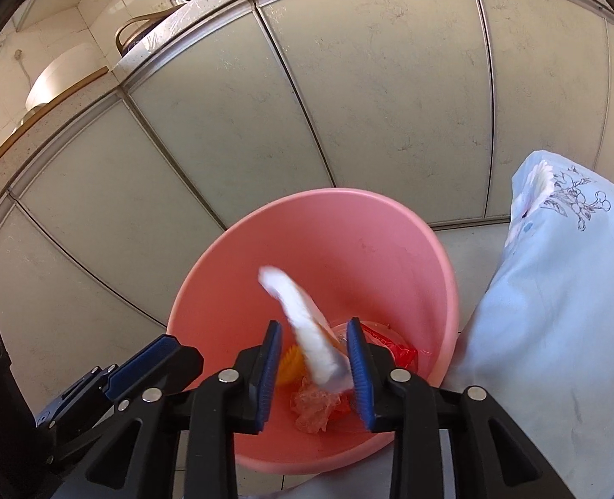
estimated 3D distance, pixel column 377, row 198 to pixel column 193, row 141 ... 53.7 cm
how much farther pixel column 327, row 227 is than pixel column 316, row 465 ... 15.7 cm
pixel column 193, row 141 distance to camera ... 55.4 cm
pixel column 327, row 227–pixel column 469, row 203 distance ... 53.7 cm
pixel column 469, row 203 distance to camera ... 58.6 cm
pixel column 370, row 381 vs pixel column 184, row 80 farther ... pixel column 184, row 80
